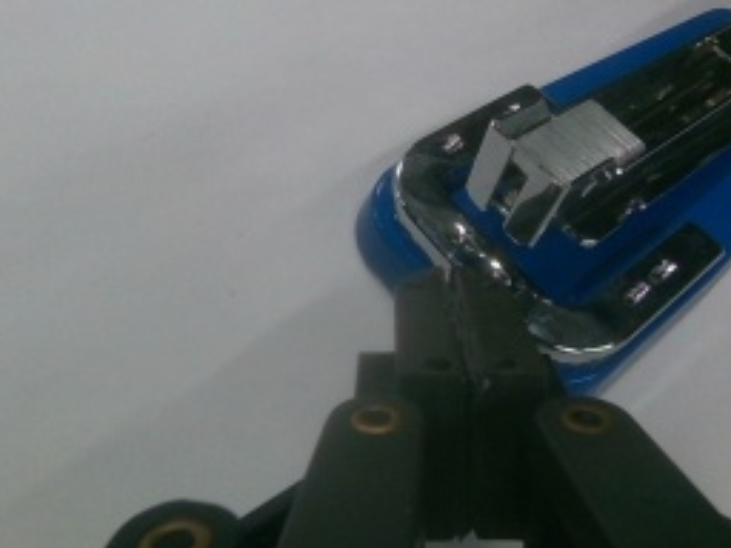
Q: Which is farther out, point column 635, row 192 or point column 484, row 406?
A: point column 635, row 192
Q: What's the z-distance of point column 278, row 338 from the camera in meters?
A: 0.110
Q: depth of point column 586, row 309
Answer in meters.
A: 0.103
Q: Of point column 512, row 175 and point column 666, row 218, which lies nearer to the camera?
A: point column 512, row 175
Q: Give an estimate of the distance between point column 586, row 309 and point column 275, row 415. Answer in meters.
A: 0.055
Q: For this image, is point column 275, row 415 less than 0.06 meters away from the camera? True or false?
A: false
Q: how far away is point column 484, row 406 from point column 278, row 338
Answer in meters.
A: 0.049
